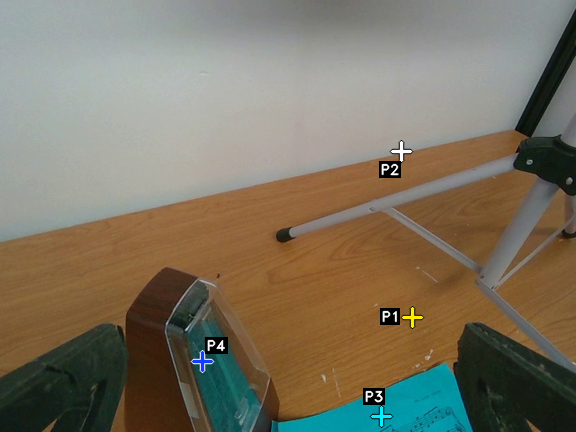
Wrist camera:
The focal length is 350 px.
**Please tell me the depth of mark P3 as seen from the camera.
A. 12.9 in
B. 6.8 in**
A

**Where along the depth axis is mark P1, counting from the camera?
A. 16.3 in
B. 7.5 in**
A

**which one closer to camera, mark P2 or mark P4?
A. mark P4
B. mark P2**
A

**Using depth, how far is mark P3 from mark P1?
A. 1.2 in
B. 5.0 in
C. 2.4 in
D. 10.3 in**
B

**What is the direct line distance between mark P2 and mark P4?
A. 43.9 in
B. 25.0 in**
B

